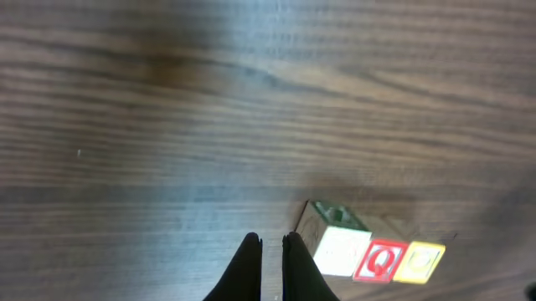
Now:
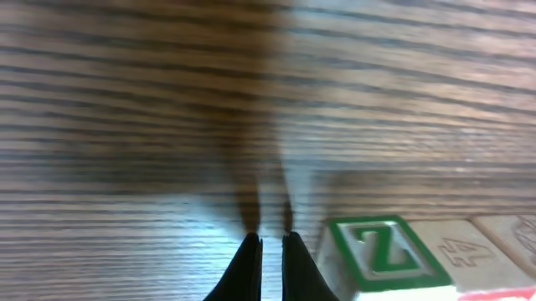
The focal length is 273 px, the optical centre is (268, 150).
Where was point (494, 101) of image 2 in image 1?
[369, 155]
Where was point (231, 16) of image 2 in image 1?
[245, 122]
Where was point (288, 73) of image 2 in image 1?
[270, 145]
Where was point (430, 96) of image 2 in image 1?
[338, 154]
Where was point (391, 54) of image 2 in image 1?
[317, 136]
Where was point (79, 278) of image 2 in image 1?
[144, 264]
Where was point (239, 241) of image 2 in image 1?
[242, 236]
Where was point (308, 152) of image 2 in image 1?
[280, 183]
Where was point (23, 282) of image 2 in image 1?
[112, 267]
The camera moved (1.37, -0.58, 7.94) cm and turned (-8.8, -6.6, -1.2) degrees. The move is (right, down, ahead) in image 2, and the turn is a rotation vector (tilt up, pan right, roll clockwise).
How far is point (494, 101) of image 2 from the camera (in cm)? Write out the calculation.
In image 1: (369, 155)
Lens distortion: small
Corrected for the turn = (369, 155) rotated by (8.8, 6.6, 1.2) degrees = (408, 115)
Parallax in x = 408 - 494 = -86 px
Pixels from centre = 408 - 268 = 140 px
Depth = (focal length * move right - pixels from centre * move ahead) / parallax = (273 * 1.37 - 140 * 7.94) / (-86) = (374.01 - 1111.6) / (-86) = -737.59 / (-86) = 8.6 cm
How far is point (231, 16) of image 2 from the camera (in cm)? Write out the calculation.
In image 1: (245, 122)
Lens distortion: small
Corrected for the turn = (245, 122) rotated by (8.8, 6.6, 1.2) degrees = (277, 79)
Parallax in y = 79 - 16 = 63 px
Pixels from centre = 79 - 150 = -71 px
Depth = (focal length * move down - pixels from centre * move ahead) / parallax = (273 * (-0.58) - (-71) * 7.94) / 63 = (-158.34 - (-563.74)) / 63 = 405.4 / 63 = 6.4 cm
